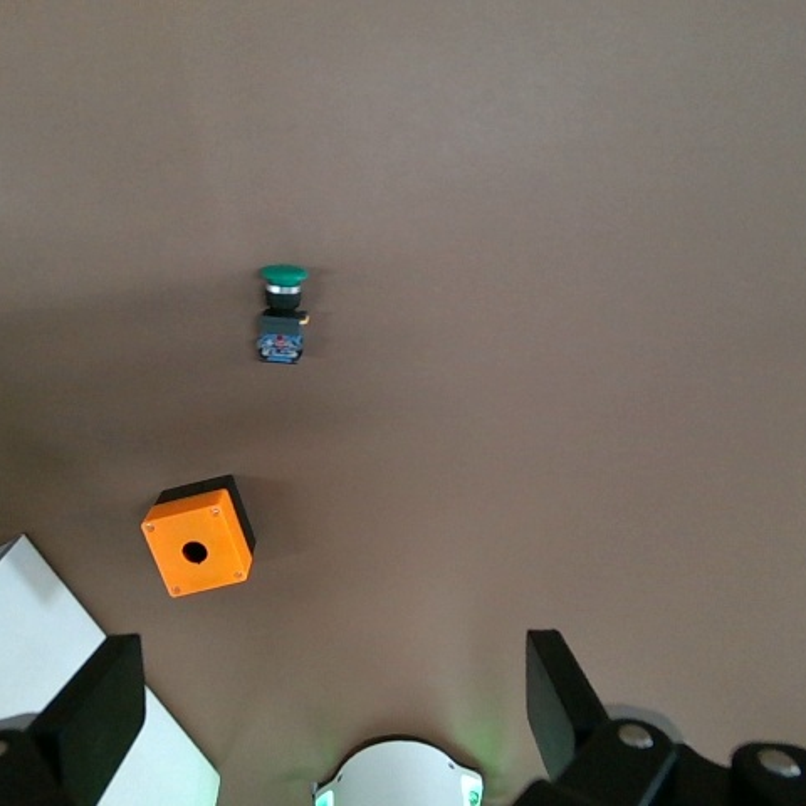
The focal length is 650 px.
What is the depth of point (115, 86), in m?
0.499
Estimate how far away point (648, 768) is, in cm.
9.6
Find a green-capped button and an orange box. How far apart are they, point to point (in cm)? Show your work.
Green-capped button: at (282, 276), depth ≈ 52.7 cm
Orange box: at (197, 529), depth ≈ 55.5 cm
Gap in the image plane ≈ 22.5 cm
Depth gap = 55.5 - 52.7 = 2.8 cm
Distance = sqrt(gap in the image plane^2 + depth gap^2) = sqrt(22.5^2 + 2.8^2) = 22.7 cm
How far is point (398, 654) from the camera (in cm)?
68.0
